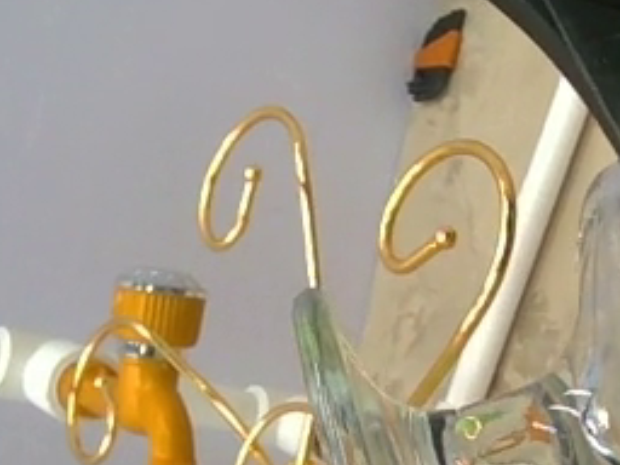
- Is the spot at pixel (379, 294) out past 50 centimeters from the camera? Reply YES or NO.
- YES
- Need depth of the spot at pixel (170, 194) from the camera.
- Close to 76.2 centimeters.
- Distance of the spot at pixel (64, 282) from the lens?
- Estimated at 71.6 centimeters.
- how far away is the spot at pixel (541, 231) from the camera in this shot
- I'd estimate 69.8 centimeters.
